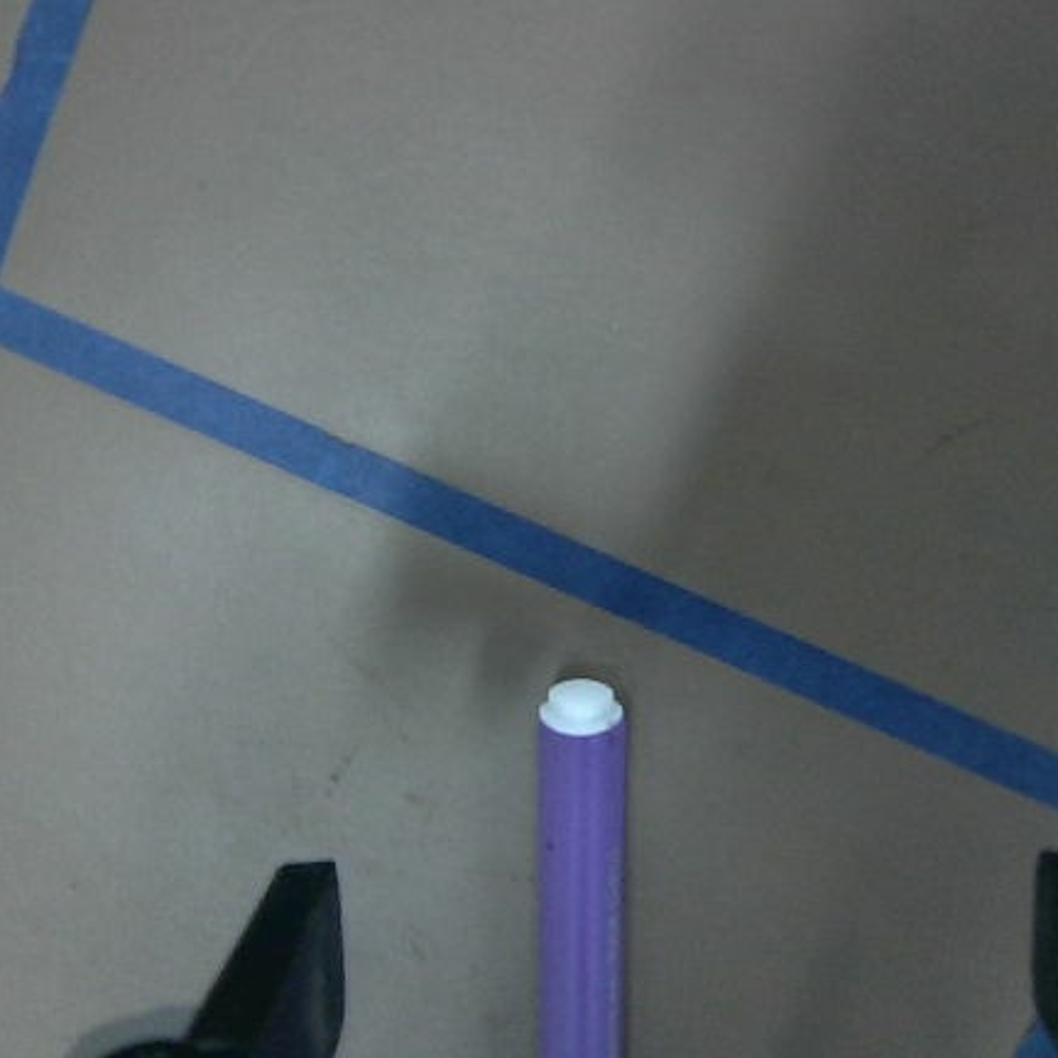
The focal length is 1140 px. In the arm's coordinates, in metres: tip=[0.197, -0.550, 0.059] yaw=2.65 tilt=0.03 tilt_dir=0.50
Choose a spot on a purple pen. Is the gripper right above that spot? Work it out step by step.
Purple pen: at (586, 887)
Going straight down, the gripper lands at: (664, 741)
Error right in the picture ≈ -0.015 m
Error up in the picture ≈ -0.024 m
Picture right, in the arm's axes = (cos(yaw), sin(yaw)) = (cos(2.65), sin(2.65)) = (-0.882, 0.472)
Picture up, in the arm's axes = (-sin(yaw), cos(yaw)) = (-0.472, -0.882)
Move = error right × picture right + error up × picture up = -0.015 × (-0.882, 0.472) + (-0.024) × (-0.472, -0.882) = (0.025, 0.014) m
Goal = tip + move = (0.197, -0.550) + (0.025, 0.014) = (0.222, -0.536) m
Distance to move = √(0.025² + 0.014²) = 0.029 m
Lined up (within 0.02 m)? 0.029 ≥ 0.02, so no
